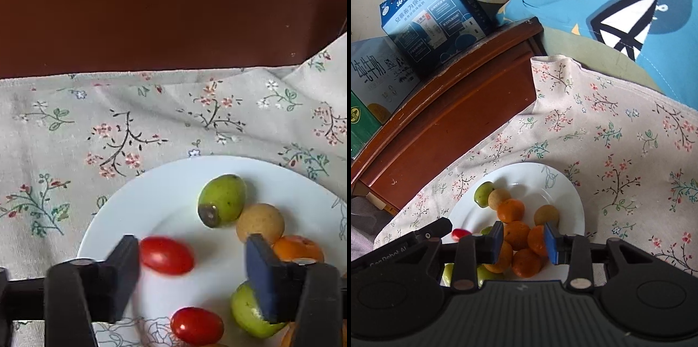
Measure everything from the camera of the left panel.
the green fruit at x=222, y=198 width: 2.9 centimeters
